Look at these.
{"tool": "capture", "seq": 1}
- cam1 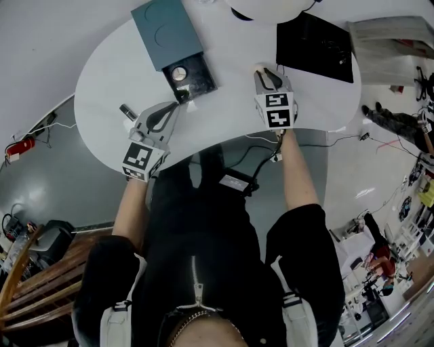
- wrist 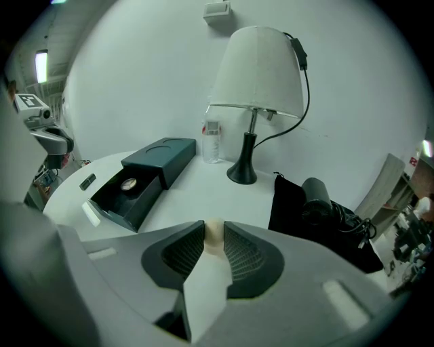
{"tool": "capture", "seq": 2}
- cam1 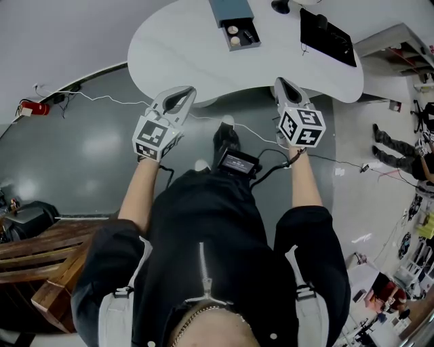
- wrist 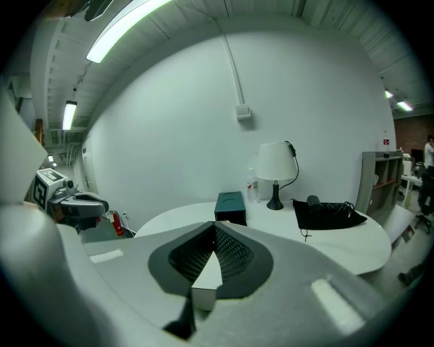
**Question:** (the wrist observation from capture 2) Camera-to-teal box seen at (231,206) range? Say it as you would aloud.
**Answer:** forty-nine centimetres

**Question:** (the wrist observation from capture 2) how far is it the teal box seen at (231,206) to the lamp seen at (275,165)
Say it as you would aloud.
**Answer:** twenty-nine centimetres

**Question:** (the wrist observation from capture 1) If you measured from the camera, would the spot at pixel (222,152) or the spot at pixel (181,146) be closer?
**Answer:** the spot at pixel (181,146)

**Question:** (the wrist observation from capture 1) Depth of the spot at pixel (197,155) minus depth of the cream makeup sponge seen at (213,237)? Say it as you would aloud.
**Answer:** thirty-two centimetres

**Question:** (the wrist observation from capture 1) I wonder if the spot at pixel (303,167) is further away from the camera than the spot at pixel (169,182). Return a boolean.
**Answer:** true

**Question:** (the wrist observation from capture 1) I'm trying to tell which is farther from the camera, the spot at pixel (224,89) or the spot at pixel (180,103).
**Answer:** the spot at pixel (180,103)

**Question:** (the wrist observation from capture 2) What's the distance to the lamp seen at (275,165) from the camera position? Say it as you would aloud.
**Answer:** forty-two centimetres

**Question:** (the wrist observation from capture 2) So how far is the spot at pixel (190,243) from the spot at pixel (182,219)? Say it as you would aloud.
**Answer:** fifty-six centimetres

